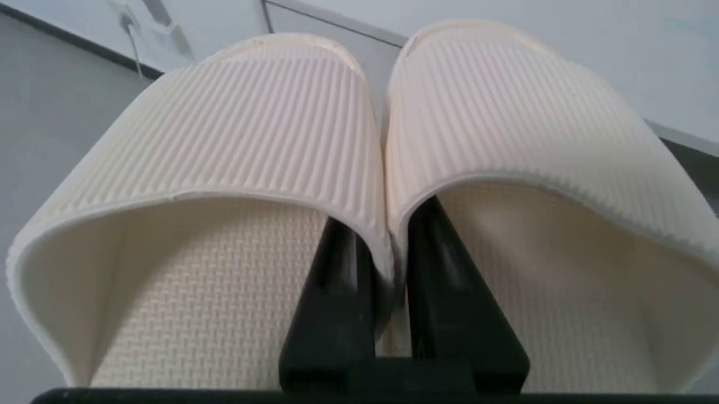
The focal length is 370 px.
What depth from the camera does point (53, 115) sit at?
4.177 feet

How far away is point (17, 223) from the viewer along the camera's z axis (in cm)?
112.9

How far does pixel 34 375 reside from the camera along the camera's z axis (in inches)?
37.80

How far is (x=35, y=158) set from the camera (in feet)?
4.05
